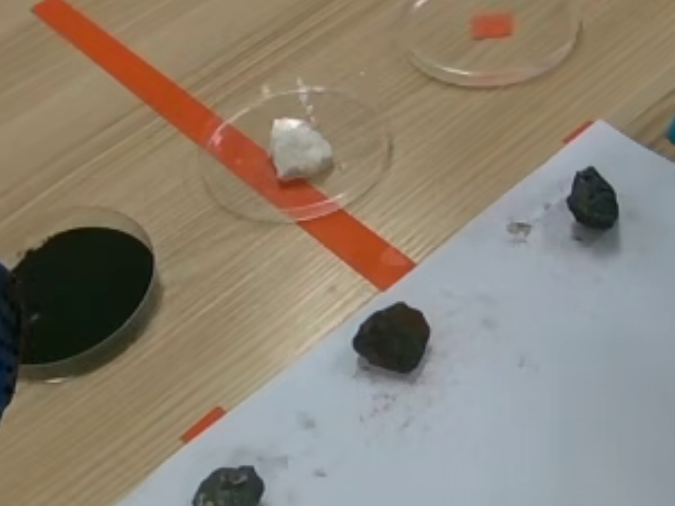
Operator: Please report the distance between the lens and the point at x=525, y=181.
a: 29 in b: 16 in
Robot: b
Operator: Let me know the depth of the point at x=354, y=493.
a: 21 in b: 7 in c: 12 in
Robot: c
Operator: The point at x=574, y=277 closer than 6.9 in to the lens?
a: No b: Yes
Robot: a
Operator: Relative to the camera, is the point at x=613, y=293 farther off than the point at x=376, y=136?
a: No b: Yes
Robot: a
